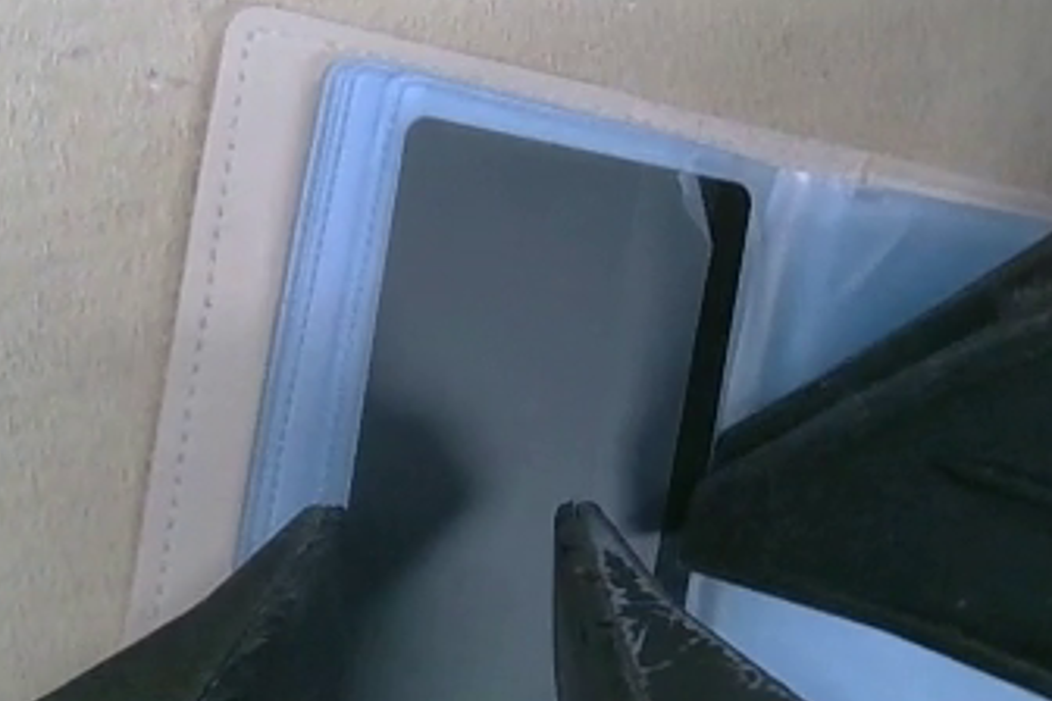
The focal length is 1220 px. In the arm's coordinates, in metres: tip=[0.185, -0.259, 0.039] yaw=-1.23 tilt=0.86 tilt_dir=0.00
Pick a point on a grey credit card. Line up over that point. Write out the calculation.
Grey credit card: pixel (518, 380)
Spot straight below the gripper: (392, 497)
Error right in the image ≈ 0.018 m
Error up in the image ≈ 0.016 m
Image right, in the arm's axes = (cos(yaw), sin(yaw)) = (cos(-1.23), sin(-1.23)) = (0.334, -0.942)
Image up, in the arm's axes = (-sin(yaw), cos(yaw)) = (0.942, 0.334)
Move = error right · image right + error up · image up = 0.018 · (0.334, -0.942) + 0.016 · (0.942, 0.334) = (0.021, -0.012) m
New position = tip + move = (0.185, -0.259) + (0.021, -0.012) = (0.206, -0.271) m
Length of the move = √(0.021² + (-0.012)²) = 0.024 m
Lined up before moving (within 0.02 m)? 0.024 ≥ 0.02, so no
